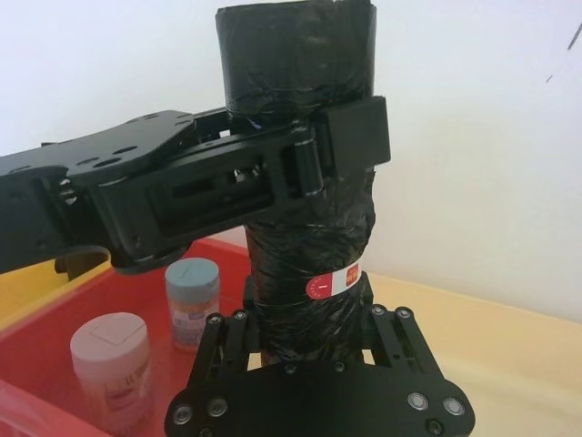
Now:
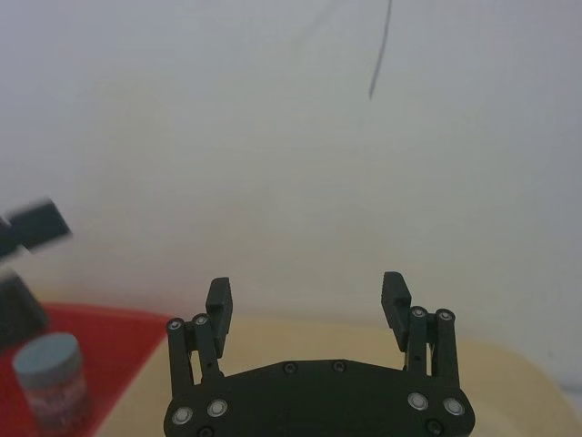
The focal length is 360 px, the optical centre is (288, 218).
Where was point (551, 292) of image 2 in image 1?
out of view
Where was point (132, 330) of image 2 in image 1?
hidden
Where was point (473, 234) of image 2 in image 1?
out of view
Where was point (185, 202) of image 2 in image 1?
hidden
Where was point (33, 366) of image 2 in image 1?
[183, 281]
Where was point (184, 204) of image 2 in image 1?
hidden
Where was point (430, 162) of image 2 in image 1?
out of view
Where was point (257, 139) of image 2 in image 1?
[429, 85]
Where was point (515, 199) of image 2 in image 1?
out of view
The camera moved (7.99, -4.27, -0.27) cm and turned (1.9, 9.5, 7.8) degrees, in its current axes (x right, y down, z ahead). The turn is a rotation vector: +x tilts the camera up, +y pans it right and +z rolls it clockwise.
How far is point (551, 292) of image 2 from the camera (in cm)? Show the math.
Match in image 1: out of view, so can't triangulate
Estimated depth: about 33.0 cm
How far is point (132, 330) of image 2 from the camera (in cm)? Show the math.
Match in image 1: hidden, so can't triangulate
Estimated depth: about 38.8 cm
